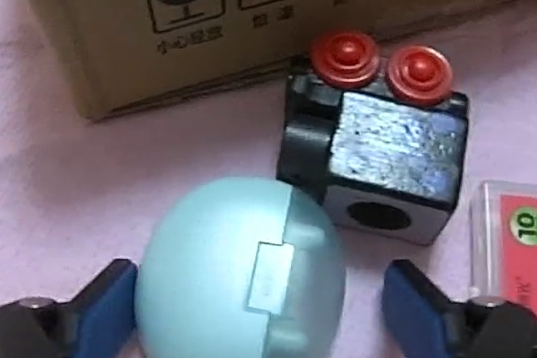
Input: Is a rightward sweep from the image centre the one that risks meeting the cardboard box at (157, 1)?
Output: No.
Input: If something struck the dark cube toy on its left as seen in the photo, would the dark cube toy move toward the edge or the middle of the frame?
Output: The edge.
